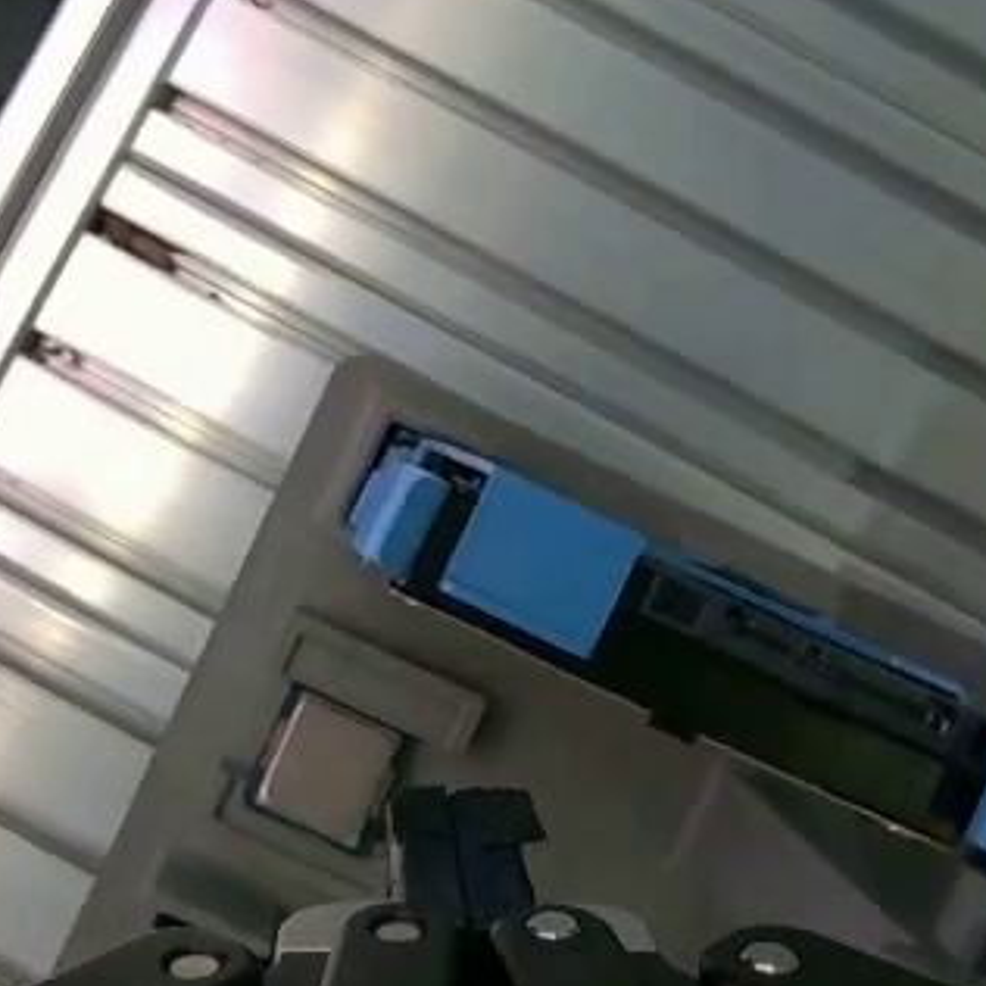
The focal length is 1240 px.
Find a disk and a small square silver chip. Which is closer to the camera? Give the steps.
Disk: pixel (694, 619), depth ≈ 19.7 cm
Small square silver chip: pixel (322, 766), depth ≈ 33.2 cm
Depths: 19.7 < 33.2
Closer to the camera: disk
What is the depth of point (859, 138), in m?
0.358
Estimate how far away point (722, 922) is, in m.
0.340
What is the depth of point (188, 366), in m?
0.354
